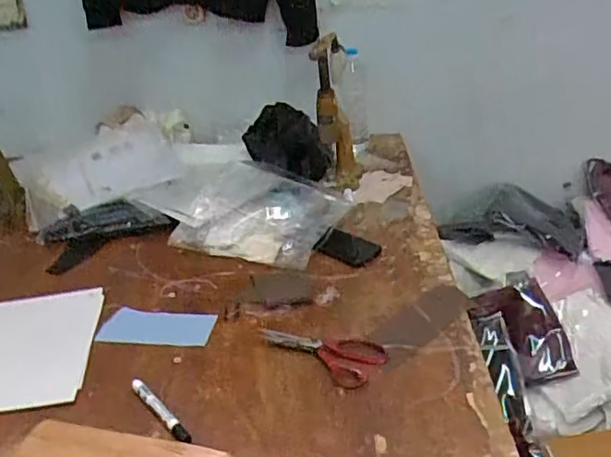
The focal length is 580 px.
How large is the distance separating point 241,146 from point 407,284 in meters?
0.612

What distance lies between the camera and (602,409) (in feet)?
4.230

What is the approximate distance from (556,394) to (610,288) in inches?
12.92

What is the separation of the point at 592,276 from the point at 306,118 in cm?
83.9

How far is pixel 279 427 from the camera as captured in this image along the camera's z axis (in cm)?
75.8

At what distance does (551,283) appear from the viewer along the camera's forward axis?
1.482 meters

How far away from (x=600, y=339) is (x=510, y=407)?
0.298 metres

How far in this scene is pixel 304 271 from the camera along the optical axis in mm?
1045

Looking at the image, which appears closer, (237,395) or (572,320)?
(237,395)

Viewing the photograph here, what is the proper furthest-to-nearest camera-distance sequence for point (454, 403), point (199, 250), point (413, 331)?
1. point (199, 250)
2. point (413, 331)
3. point (454, 403)

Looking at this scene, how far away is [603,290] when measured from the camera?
4.789 feet

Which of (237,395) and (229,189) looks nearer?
(237,395)

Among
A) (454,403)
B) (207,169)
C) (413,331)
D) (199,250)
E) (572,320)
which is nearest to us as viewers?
(454,403)

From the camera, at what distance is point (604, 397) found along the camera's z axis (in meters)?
1.279

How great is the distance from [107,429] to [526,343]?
3.324 feet

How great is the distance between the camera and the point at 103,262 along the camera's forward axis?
3.650ft

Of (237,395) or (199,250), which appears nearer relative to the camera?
(237,395)

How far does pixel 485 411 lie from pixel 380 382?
0.458 feet

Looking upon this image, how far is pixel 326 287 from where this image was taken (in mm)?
1008

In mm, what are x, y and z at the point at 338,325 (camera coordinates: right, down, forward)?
(51, 150, 898)

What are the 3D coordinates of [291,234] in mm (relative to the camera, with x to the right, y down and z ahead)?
(-28, 12, 1120)

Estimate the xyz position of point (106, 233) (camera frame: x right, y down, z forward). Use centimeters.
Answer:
(-40.4, 1.0, 118.1)

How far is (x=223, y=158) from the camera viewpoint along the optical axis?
132.1 centimetres
